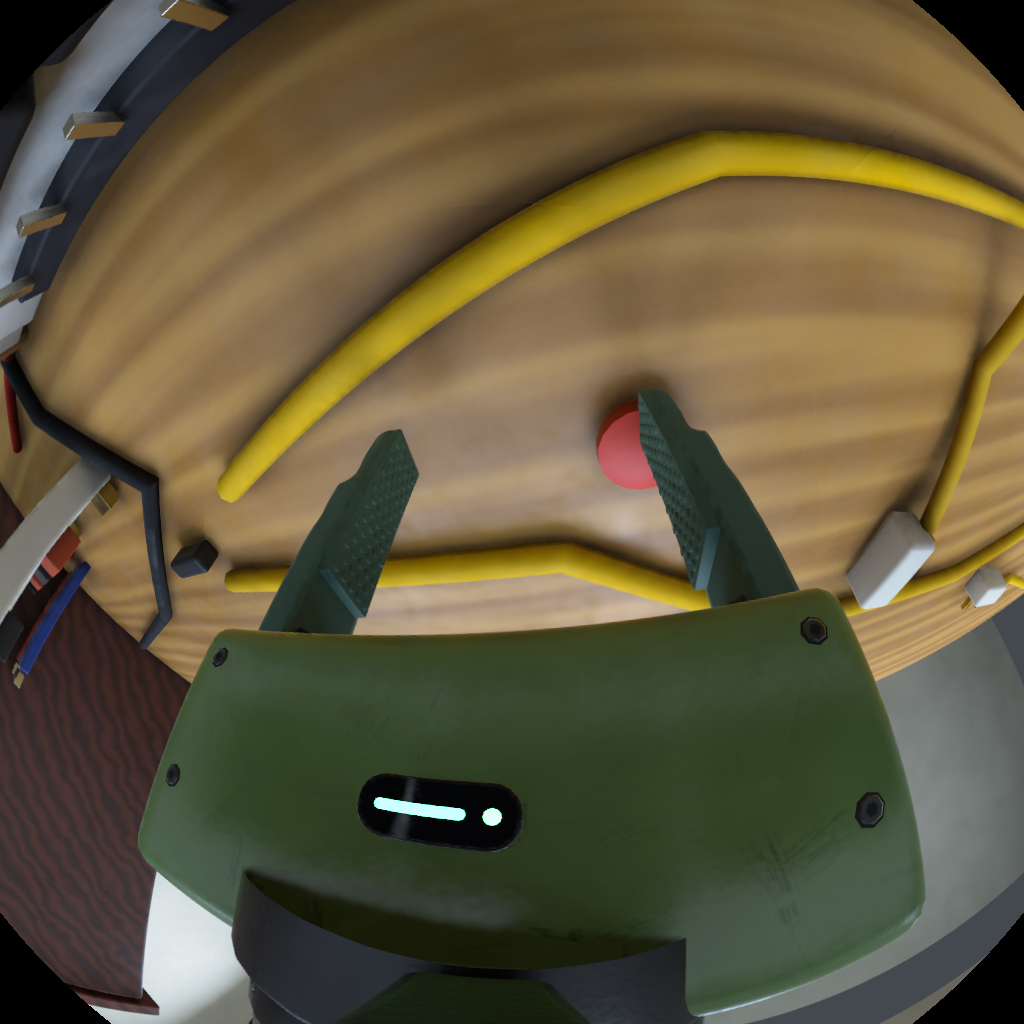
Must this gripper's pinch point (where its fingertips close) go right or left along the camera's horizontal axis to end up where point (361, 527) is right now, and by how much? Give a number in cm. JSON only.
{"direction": "left", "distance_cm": 4.7}

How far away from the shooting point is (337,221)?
0.109 m

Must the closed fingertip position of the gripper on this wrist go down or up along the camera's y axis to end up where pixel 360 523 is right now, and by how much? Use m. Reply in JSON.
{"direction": "down", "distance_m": 0.034}

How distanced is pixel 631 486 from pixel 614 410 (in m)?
0.035

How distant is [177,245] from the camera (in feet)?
0.338

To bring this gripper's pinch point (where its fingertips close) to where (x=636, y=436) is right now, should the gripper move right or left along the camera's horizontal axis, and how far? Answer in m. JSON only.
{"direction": "right", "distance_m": 0.046}

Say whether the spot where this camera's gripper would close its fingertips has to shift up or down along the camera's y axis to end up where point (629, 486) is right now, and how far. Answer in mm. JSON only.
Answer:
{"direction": "down", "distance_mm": 19}

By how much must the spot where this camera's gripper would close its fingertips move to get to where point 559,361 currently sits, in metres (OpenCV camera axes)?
(0.016, -0.029, 0.004)

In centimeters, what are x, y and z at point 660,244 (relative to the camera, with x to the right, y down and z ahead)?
(5.4, -9.7, 11.2)

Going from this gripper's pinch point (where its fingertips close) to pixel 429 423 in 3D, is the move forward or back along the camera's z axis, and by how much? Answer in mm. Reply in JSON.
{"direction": "forward", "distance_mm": 25}

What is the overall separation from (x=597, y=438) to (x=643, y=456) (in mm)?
21

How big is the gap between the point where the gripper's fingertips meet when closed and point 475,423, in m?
0.032

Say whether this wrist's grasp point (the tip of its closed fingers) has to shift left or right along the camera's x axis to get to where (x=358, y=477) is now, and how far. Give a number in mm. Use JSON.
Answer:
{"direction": "left", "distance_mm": 52}

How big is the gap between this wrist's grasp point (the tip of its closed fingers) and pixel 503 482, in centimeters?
4.8

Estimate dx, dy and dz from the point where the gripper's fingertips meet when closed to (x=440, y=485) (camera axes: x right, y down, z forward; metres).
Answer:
(-0.039, 0.018, 0.048)

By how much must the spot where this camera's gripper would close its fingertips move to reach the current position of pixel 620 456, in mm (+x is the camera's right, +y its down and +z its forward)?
(41, 8, 12)

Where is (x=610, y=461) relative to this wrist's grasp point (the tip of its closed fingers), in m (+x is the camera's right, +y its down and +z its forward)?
(0.038, 0.010, 0.015)

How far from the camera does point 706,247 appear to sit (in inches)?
4.33

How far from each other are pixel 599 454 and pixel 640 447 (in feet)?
0.057

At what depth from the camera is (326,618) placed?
8.9cm
